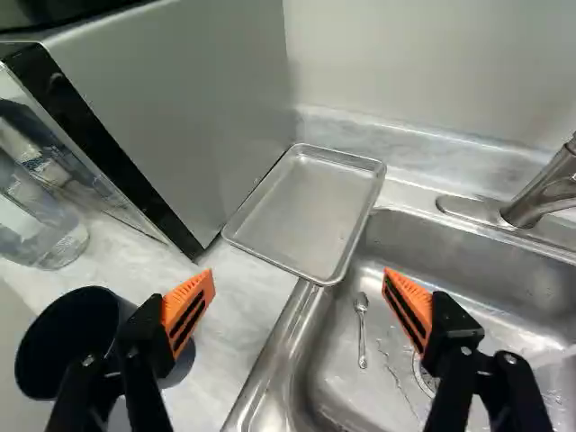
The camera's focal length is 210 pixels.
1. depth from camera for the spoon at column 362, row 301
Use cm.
52.9 cm
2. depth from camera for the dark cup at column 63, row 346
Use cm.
20.0 cm
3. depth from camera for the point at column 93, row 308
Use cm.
21.1 cm
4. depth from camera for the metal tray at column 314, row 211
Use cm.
44.8 cm
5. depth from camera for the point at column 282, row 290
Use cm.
35.9 cm
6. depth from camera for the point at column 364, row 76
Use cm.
42.5 cm
